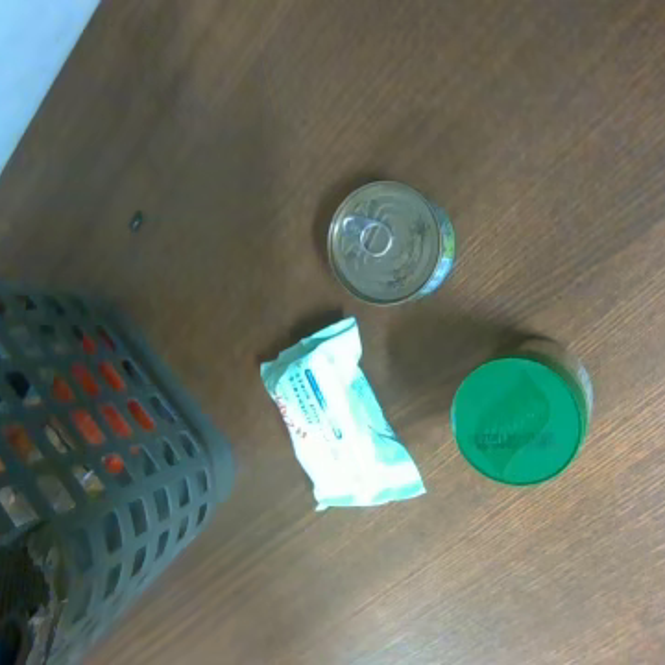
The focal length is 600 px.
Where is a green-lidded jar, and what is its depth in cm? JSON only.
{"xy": [523, 396], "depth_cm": 29.5}
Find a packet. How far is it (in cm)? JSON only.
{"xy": [351, 453], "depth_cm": 38.3}
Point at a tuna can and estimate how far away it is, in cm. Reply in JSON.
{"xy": [392, 241], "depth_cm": 36.7}
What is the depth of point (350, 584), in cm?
44.0
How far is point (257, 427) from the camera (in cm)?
45.7
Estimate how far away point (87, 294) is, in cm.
51.1
